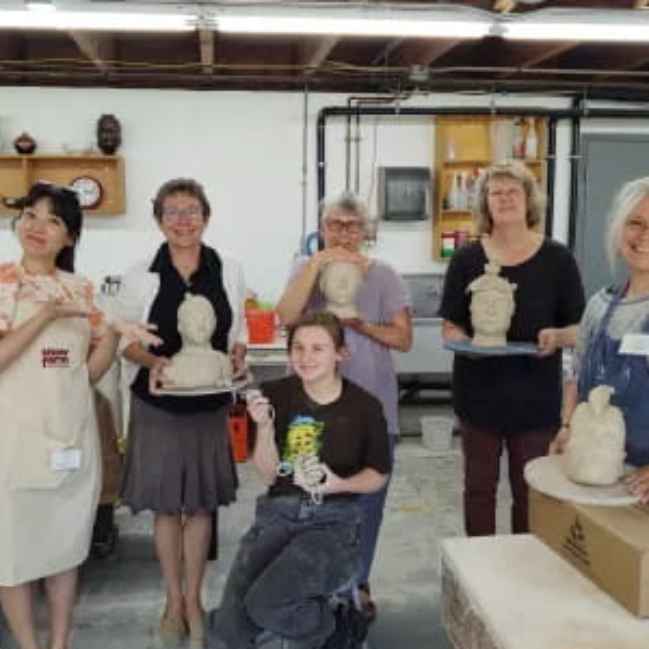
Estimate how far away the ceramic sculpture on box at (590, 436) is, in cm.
179.6
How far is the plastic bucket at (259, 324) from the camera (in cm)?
496.1
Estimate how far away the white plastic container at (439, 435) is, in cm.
518.0
